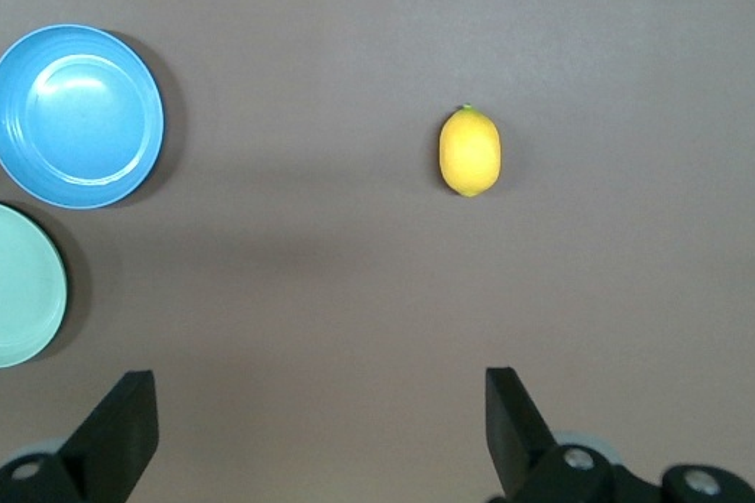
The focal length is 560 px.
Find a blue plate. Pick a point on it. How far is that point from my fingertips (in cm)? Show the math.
Where the fingertips would meet: at (322, 376), depth ≈ 16.4 cm
Blue plate: at (74, 106), depth ≈ 60.5 cm
Forward = object depth - fingertip depth = 60.5 - 16.4 = 44.1 cm
Right of the fingertips ≈ -29.9 cm
Down from the fingertips ≈ -13.2 cm
Straight-line distance = sqrt(forward^2 + right^2 + down^2) = sqrt(44.1^2 + (-29.9)^2 + (-13.2)^2) = 54.9 cm
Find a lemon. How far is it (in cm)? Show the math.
Pixel: (469, 140)
Edge pixels: (470, 106), (470, 195)
Size in the image = 195 - 106 = 89 px
Real size ≈ 9.0 cm
Distance = focal length * real size / size in the image = 560 * 9.0 / 89 = 56.6 cm
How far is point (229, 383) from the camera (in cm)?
64.8
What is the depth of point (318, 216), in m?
0.61
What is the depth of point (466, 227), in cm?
60.6
